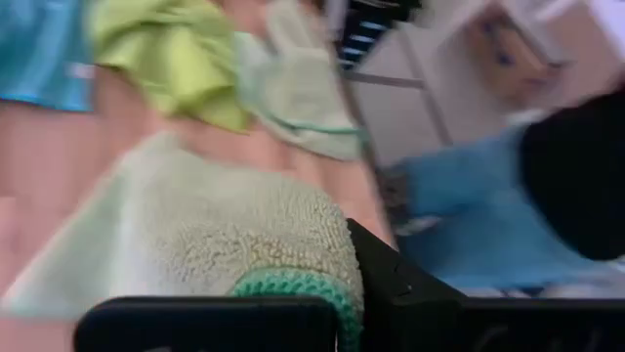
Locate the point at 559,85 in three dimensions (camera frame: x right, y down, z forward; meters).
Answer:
(1.979, -0.754, 2.534)

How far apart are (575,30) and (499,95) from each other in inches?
26.83

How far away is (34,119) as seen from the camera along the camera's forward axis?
0.325 m

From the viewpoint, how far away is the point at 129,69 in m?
0.369

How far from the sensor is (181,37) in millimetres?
426

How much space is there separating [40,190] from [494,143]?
78.3 cm

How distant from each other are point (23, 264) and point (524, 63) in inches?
118.40

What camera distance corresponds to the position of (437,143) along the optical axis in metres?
2.074

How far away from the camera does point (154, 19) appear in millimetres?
413

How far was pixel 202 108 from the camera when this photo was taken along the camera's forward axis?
414 millimetres

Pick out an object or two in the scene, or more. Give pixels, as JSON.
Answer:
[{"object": "blue sleeve", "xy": [458, 187]}]

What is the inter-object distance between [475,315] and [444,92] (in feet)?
8.539

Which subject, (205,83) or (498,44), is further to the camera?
(498,44)

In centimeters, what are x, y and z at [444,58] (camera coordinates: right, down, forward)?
(105.7, -97.8, 255.5)

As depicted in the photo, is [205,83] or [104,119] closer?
[104,119]

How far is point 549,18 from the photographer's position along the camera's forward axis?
258.8 cm

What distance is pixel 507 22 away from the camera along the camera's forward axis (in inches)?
99.36

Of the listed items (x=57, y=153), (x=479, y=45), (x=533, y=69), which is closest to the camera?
(x=57, y=153)
